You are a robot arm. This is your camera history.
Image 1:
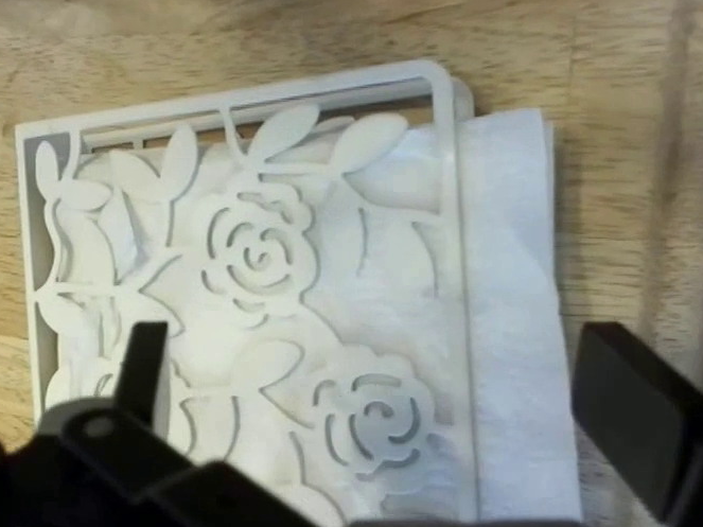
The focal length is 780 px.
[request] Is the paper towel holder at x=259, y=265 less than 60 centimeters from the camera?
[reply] yes
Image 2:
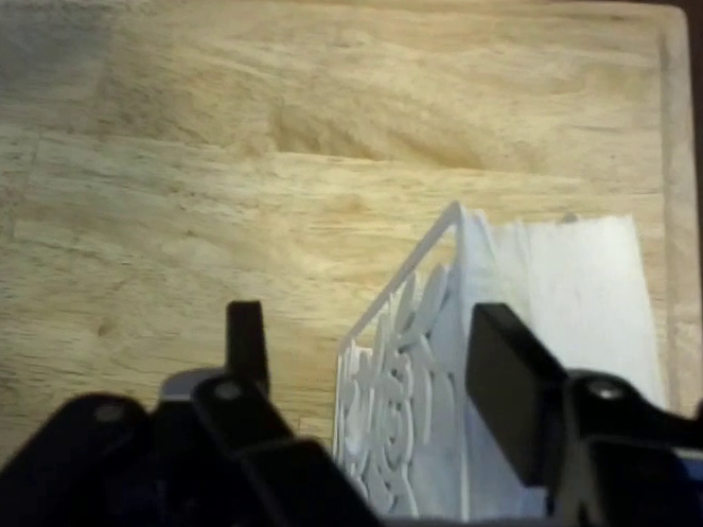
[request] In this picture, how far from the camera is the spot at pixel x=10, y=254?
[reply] 36.1 centimeters or so.
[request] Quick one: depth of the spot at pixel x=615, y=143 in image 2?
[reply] The depth is 39.5 centimeters.
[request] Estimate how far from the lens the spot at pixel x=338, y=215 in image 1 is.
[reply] About 23.1 centimeters.
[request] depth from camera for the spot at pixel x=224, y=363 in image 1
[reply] About 24.5 centimeters.
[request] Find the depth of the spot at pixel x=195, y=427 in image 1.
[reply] 24.9 centimeters or so.
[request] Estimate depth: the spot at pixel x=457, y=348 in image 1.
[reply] It's 22.6 centimeters away.
